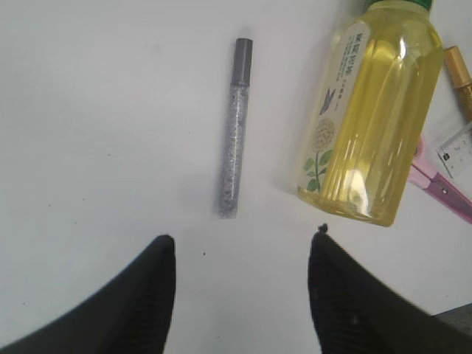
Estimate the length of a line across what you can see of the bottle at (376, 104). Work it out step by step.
Physical span ≈ 6.7 cm
Edge pixels: (325, 89), (424, 119)
Apparent span = √((424 - 325)² + (119 - 89)²) = 103 px
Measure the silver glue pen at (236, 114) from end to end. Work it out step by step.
Physical span ≈ 12.8 cm
Edge pixels: (226, 218), (245, 38)
Apparent span = √((245 - 226)² + (218 - 38)²) = 181 px
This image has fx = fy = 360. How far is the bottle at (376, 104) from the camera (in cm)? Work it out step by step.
Depth = focal length · physical span / apparent span = 360 · 6.7 / 103 = 23.4 cm
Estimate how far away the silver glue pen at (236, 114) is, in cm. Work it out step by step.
Depth = focal length · physical span / apparent span = 360 · 12.8 / 181 = 25.5 cm
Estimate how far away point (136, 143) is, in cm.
25.4
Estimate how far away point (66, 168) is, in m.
0.247
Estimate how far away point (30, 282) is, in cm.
25.0
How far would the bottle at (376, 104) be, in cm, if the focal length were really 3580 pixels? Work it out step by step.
Depth = focal length · physical span / apparent span = 3580 · 6.7 / 103 = 232.9 cm
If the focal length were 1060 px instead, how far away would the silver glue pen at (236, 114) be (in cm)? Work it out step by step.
Depth = focal length · physical span / apparent span = 1060 · 12.8 / 181 = 75.0 cm
